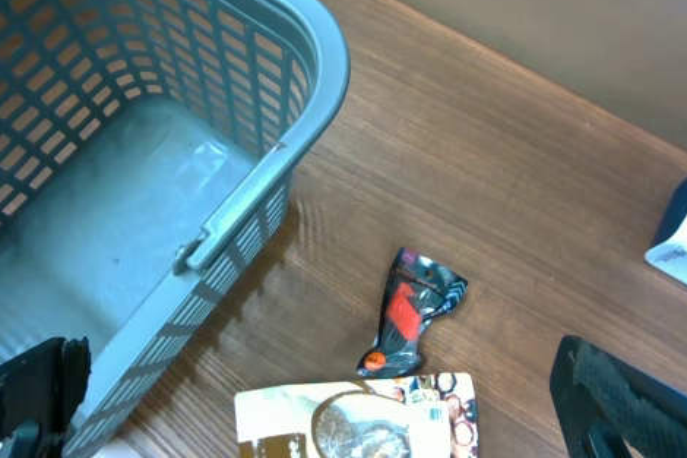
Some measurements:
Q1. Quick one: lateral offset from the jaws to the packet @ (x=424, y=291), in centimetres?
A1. right 11.3

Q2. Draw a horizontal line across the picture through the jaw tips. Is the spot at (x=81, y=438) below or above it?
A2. below

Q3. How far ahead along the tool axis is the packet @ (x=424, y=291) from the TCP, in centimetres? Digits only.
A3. 33.2

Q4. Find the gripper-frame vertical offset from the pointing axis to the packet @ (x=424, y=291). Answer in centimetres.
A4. down 23.8

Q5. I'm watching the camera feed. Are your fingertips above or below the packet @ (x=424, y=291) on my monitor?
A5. below

